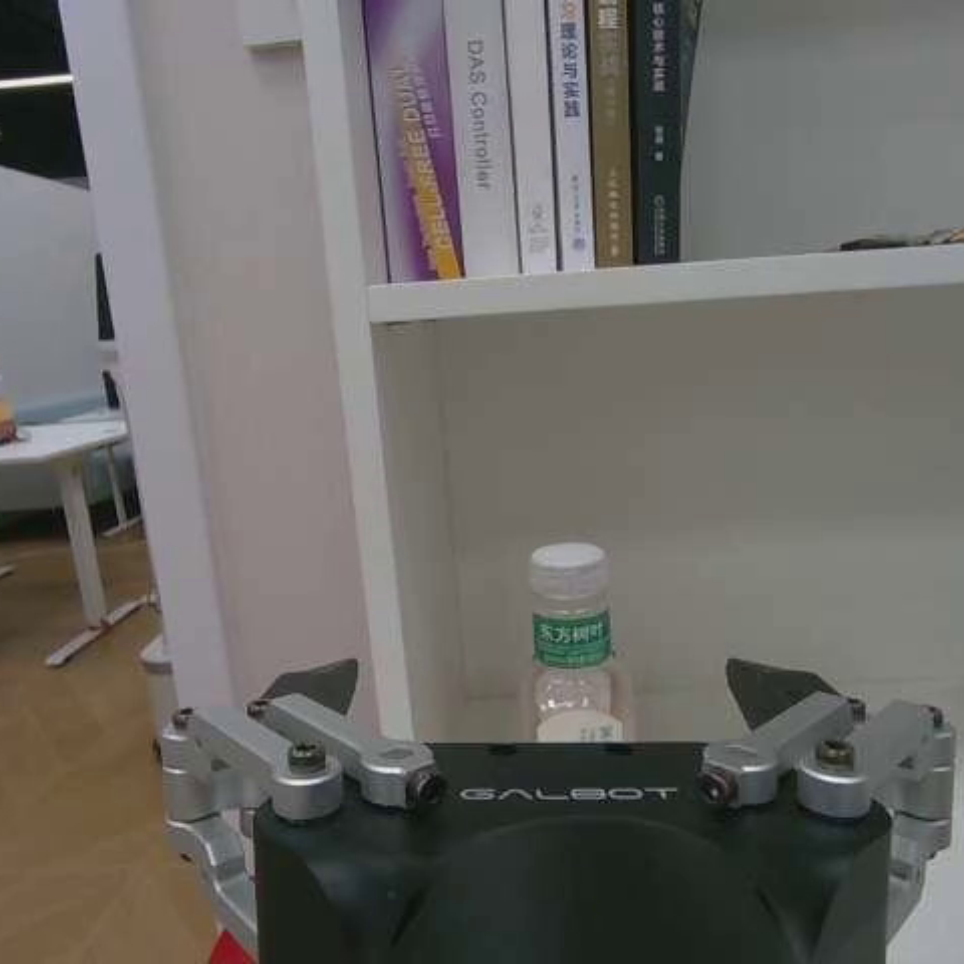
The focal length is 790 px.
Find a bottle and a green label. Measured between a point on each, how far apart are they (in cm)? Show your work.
Bottle: pixel (577, 687), depth ≈ 41.1 cm
Green label: pixel (569, 641), depth ≈ 40.8 cm
Gap across the image ≈ 2.5 cm
Depth gap = 41.1 - 40.8 = 0.3 cm
Distance = √(gap across the image² + depth gap²) = √(2.5² + 0.3²) = 2.5 cm
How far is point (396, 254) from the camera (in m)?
0.441
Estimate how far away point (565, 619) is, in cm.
40.6
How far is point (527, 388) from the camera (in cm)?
63.2
